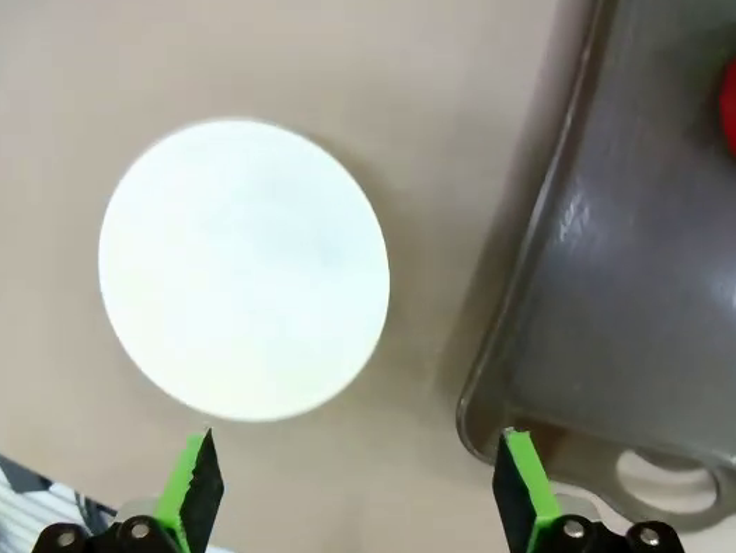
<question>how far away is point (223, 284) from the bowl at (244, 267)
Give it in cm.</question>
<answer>1.0cm</answer>
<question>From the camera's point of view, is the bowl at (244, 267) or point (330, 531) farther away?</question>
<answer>Point (330, 531)</answer>
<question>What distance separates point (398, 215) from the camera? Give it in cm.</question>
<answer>21.5cm</answer>
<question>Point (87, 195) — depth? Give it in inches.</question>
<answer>8.6in</answer>
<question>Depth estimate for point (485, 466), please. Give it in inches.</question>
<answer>9.7in</answer>
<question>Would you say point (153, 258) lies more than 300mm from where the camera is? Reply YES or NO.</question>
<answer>NO</answer>
